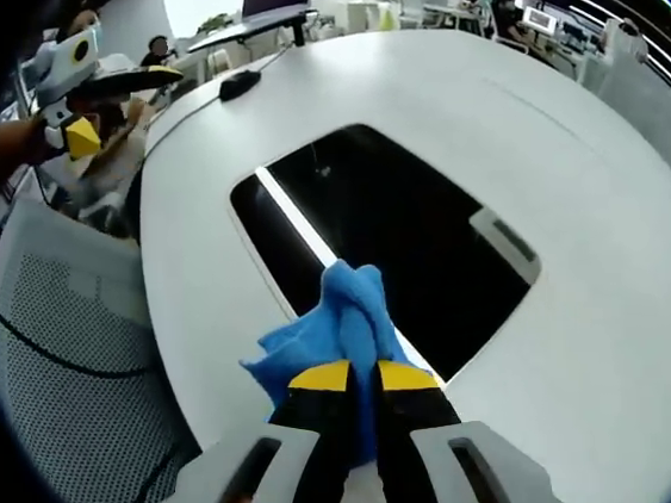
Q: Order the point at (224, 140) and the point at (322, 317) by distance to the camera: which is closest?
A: the point at (322, 317)
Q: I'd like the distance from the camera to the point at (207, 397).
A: 0.13m
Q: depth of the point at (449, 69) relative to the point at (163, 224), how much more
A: 0.13m
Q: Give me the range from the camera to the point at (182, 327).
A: 0.16m
